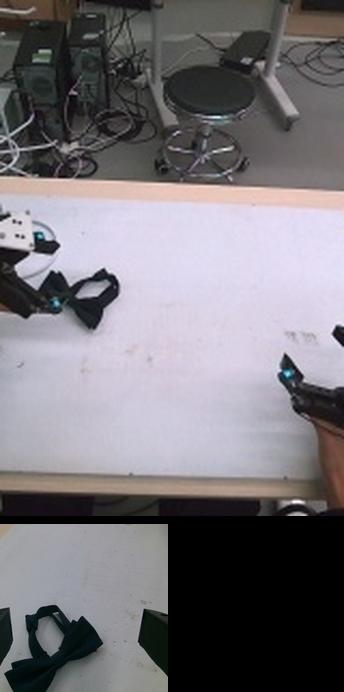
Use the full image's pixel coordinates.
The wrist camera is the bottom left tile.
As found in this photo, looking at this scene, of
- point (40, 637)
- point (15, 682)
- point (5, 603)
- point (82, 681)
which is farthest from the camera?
point (5, 603)

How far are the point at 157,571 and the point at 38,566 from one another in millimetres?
220

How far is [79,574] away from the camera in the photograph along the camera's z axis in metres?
0.284

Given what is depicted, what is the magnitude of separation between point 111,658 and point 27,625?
0.124 meters

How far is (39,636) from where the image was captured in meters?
0.216

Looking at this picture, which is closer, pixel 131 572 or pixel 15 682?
pixel 15 682

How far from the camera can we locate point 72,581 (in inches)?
10.82

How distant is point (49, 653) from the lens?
0.669 ft

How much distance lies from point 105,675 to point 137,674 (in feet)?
0.124

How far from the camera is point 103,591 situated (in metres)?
0.262

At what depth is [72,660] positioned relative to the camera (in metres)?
0.186

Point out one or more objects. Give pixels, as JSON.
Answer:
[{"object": "dark navy bow tie", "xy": [60, 651]}]

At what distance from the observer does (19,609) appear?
0.240m

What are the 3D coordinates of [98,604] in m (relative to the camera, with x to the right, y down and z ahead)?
(0.022, -0.006, 0.248)

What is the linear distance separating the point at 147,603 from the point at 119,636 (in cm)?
7.3

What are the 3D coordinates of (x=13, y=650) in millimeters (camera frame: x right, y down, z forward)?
(-100, 61, 204)

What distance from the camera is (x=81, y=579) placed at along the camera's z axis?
0.278 meters

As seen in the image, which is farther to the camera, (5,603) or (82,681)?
(5,603)
